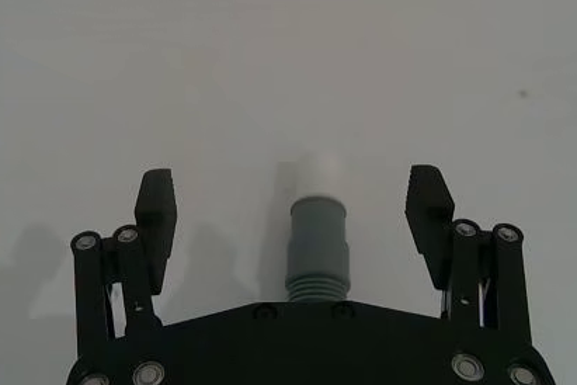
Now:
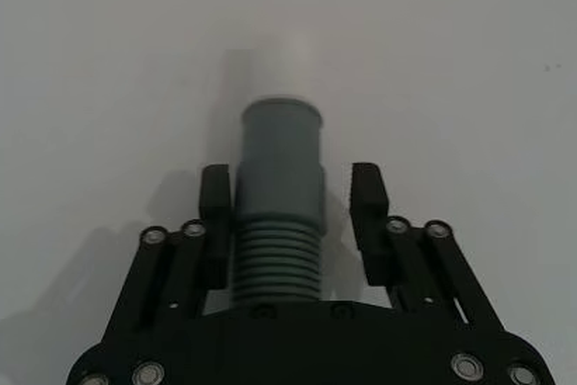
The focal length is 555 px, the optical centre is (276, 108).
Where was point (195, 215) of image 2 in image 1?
hidden
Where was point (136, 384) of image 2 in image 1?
on the gripper
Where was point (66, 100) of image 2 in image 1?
[211, 227]
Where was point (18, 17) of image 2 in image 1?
[176, 169]
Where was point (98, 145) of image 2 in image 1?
[234, 259]
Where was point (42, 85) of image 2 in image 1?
[194, 216]
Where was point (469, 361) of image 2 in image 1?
on the gripper
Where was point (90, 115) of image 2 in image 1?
[227, 238]
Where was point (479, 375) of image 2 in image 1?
on the gripper
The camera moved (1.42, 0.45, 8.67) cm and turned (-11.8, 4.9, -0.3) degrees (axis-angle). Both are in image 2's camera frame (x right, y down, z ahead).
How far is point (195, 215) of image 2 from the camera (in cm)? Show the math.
Same point in image 1: hidden, so can't triangulate
Estimated depth ≈ 16.6 cm
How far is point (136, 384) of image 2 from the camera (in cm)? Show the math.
Same point in image 1: it moves with the camera, so can't triangulate
Estimated depth ≈ 10.4 cm
